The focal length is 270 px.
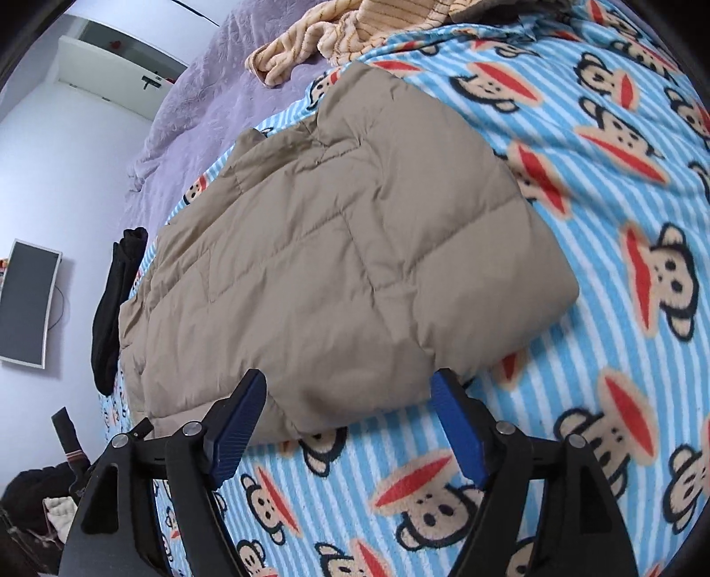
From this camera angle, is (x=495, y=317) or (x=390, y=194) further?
(x=390, y=194)

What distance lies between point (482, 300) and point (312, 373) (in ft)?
0.300

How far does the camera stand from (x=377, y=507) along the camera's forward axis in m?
0.156

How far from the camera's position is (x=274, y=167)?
0.745 feet

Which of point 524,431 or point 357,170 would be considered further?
point 357,170

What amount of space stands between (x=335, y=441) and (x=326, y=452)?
0.042 feet

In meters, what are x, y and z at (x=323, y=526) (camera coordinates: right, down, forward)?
(-0.021, 0.188, 0.171)

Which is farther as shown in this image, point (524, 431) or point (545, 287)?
point (524, 431)

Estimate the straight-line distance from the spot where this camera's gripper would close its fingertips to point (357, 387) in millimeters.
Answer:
8

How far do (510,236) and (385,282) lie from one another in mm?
65

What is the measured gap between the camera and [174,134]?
24.01 inches

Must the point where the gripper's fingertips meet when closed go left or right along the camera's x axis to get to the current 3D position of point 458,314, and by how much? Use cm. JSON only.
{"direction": "right", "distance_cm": 4.6}

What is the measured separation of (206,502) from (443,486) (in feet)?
0.497

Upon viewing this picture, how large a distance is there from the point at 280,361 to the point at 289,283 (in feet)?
0.152

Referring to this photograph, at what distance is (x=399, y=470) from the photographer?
158mm

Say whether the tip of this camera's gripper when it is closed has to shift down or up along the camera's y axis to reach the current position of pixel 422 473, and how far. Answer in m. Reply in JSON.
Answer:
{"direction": "down", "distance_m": 0.076}

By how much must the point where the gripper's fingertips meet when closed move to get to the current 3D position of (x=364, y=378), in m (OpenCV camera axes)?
(0.007, 0.001, 0.002)

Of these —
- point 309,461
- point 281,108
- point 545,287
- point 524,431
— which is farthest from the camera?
point 281,108

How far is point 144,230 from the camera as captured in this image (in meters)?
0.590

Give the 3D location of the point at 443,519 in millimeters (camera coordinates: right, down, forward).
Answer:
(62, 143, 129)

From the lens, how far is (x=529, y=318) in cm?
9.9

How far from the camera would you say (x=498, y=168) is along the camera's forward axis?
0.108m

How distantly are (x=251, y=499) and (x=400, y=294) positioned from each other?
263 millimetres

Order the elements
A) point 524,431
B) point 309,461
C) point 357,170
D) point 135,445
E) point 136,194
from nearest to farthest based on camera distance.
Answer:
point 135,445 → point 524,431 → point 357,170 → point 309,461 → point 136,194

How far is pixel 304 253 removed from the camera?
0.162 meters

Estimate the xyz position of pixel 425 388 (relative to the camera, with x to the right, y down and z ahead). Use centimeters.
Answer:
(3.8, 4.3, 12.6)

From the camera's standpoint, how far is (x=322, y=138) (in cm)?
19.8
